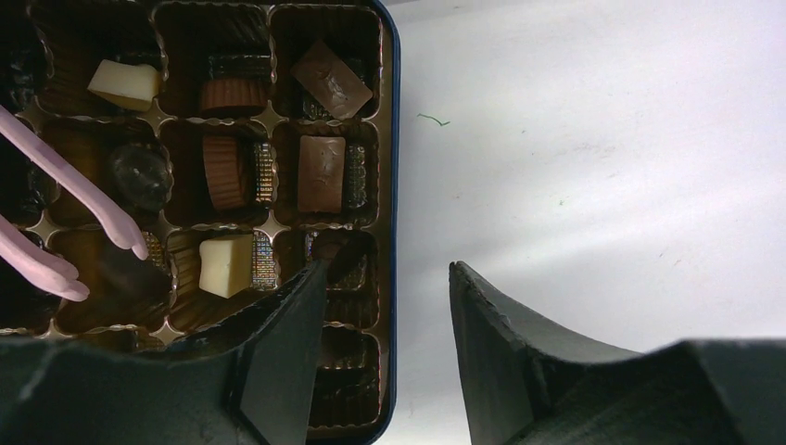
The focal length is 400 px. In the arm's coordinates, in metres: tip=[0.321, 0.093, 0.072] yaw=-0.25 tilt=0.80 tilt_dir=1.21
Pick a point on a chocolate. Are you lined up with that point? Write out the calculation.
Chocolate: at (323, 73)
Going straight down, the gripper lands at: (383, 263)
Offset right in the picture ≈ -0.025 m
Offset up in the picture ≈ 0.081 m
Picture right, in the arm's axes = (cos(yaw), sin(yaw)) = (cos(-0.25), sin(-0.25)) = (0.969, -0.247)
Picture up, in the arm's axes = (-sin(yaw), cos(yaw)) = (0.247, 0.969)
Move = offset right · picture right + offset up · picture up = -0.025 · (0.969, -0.247) + 0.081 · (0.247, 0.969) = (-0.004, 0.085) m
New position = tip + move = (0.321, 0.093) + (-0.004, 0.085) = (0.317, 0.178) m
Length of the move = √((-0.004)² + 0.085²) = 0.085 m
Lined up (within 0.02 m)? 0.085 ≥ 0.02, so no
